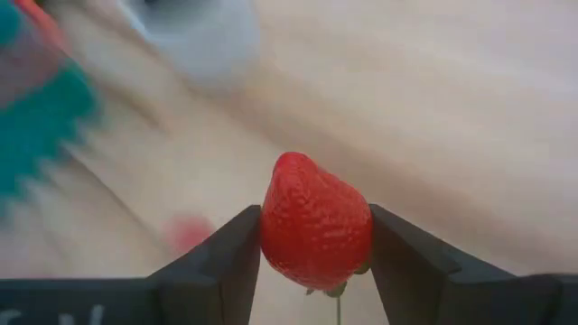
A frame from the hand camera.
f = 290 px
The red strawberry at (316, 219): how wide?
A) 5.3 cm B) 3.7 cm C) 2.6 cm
B)
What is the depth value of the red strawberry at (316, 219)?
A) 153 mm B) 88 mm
B)
